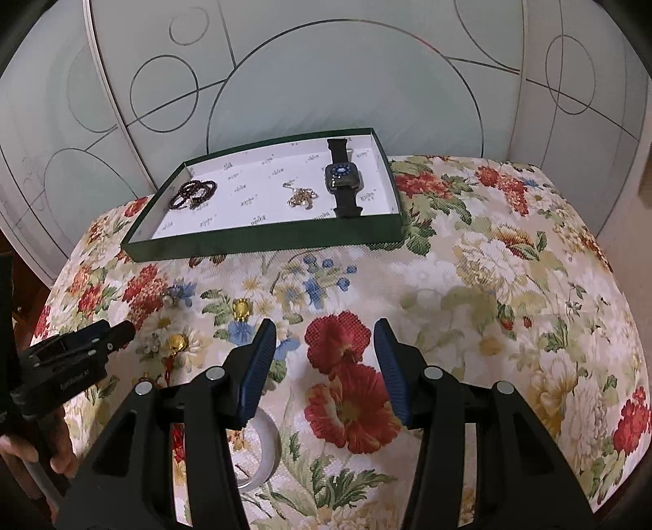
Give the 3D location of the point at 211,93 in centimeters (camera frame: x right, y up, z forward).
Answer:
(-17.6, 26.2, 29.2)

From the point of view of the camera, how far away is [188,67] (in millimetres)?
250

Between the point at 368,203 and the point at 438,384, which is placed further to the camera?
the point at 368,203

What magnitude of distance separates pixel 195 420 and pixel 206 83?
41.5cm

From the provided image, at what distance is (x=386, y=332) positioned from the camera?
4.16 inches

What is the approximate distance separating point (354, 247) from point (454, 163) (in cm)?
22.3

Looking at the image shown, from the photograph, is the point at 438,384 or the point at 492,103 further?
the point at 492,103

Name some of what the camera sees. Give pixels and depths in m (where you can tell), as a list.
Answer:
- gold brooch (302, 199): 0.282 m
- dark red bead bracelet (194, 193)
- black smartwatch (343, 177): 0.271 m
- cushion (509, 285): 0.176 m
- white bangle (265, 449)
- green tray (261, 239): 0.223 m

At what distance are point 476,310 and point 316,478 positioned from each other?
166 mm

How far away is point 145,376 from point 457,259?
29.8cm

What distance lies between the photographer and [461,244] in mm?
214

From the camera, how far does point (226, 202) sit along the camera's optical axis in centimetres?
30.6

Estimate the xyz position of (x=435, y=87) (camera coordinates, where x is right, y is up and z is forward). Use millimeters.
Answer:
(164, 263, 280)

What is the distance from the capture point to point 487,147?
344mm

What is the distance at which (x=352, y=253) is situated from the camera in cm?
22.3

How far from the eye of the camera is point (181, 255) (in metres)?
0.25

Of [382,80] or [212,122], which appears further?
[212,122]

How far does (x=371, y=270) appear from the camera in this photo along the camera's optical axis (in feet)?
0.69
